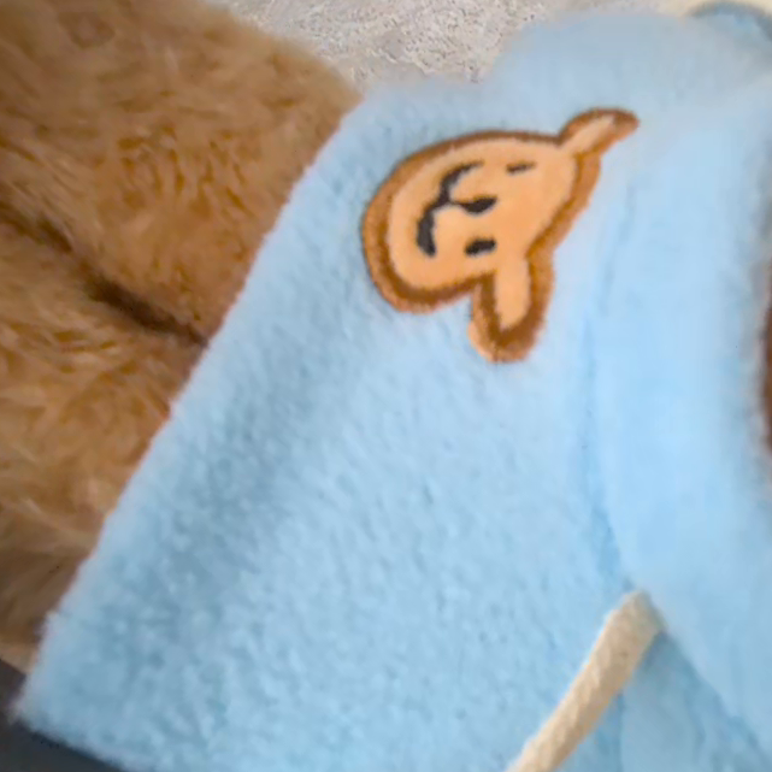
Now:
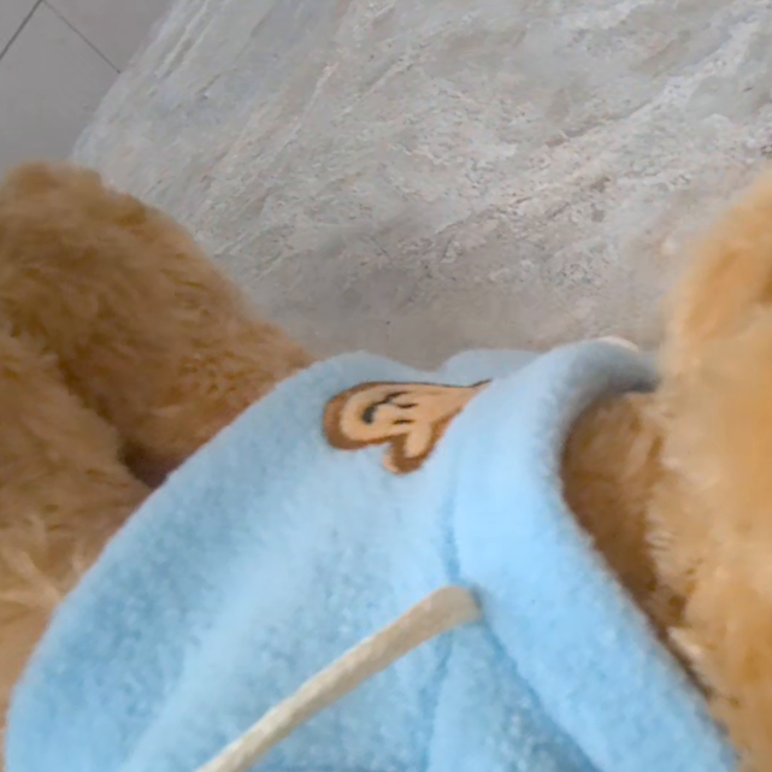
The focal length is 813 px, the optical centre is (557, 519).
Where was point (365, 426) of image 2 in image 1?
moved
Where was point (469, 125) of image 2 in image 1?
[466, 30]
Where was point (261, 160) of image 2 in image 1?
hidden
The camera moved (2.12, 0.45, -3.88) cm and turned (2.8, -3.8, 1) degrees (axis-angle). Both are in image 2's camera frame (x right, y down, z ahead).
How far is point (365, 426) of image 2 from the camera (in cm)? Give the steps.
Match in image 1: it moved, so can't triangulate
Depth ≈ 13.3 cm
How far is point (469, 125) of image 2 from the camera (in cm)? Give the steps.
Match in image 1: (466, 30)
Lens distortion: small, but non-square pixels can throw off triangulation
Depth ≈ 33.4 cm
